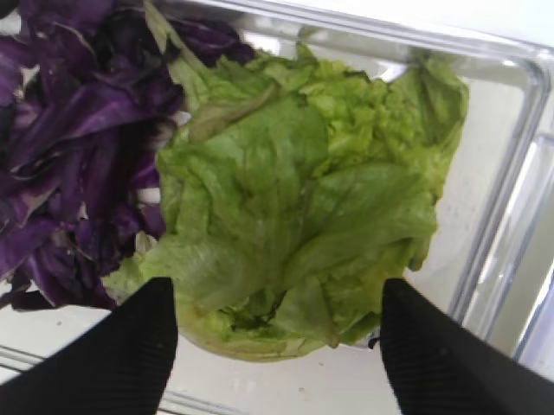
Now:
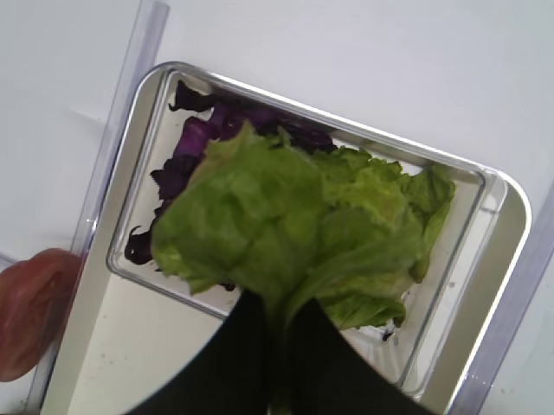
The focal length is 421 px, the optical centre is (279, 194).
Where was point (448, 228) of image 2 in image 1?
[458, 165]
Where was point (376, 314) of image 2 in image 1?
[352, 325]
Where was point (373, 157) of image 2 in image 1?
[320, 62]
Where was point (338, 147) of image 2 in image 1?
[257, 50]
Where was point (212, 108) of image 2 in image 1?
[19, 7]
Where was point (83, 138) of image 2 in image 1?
out of view
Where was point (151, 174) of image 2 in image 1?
out of view
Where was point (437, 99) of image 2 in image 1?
out of view
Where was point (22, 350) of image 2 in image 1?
out of view
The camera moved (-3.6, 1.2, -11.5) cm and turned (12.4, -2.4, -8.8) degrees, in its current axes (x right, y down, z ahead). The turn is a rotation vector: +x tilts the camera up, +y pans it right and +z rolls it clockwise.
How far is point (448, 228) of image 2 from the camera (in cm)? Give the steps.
In image 1: (458, 165)
Lens distortion: small
Corrected for the turn = (458, 165) rotated by (-12.4, 2.4, 8.8) degrees = (478, 287)
Parallax in y = 287 - 228 = 59 px
Pixels from centre = 287 - 194 = 93 px
Depth = (focal length * move down - pixels from centre * move ahead) / parallax = (421 * 1.2 - 93 * (-11.5)) / 59 = (505.2 - (-1069.5)) / 59 = 1574.7 / 59 = 26.7 cm
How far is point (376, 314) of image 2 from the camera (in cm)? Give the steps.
In image 1: (352, 325)
Lens distortion: small
Corrected for the turn = (352, 325) rotated by (-12.4, 2.4, 8.8) degrees = (348, 448)
Parallax in y = 448 - 314 = 134 px
Pixels from centre = 448 - 194 = 254 px
Depth = (focal length * move down - pixels from centre * move ahead) / parallax = (421 * 1.2 - 254 * (-11.5)) / 134 = (505.2 - (-2921)) / 134 = 3426.2 / 134 = 25.6 cm
